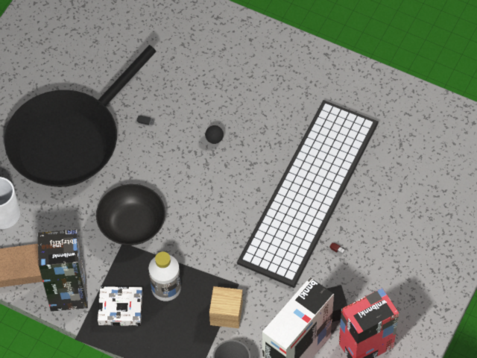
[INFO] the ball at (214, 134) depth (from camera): 3.5 m
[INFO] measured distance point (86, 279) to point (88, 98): 0.4 m
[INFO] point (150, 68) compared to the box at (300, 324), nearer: the box at (300, 324)
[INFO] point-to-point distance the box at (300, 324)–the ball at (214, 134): 0.6 m
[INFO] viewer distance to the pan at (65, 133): 3.6 m
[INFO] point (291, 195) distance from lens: 3.5 m
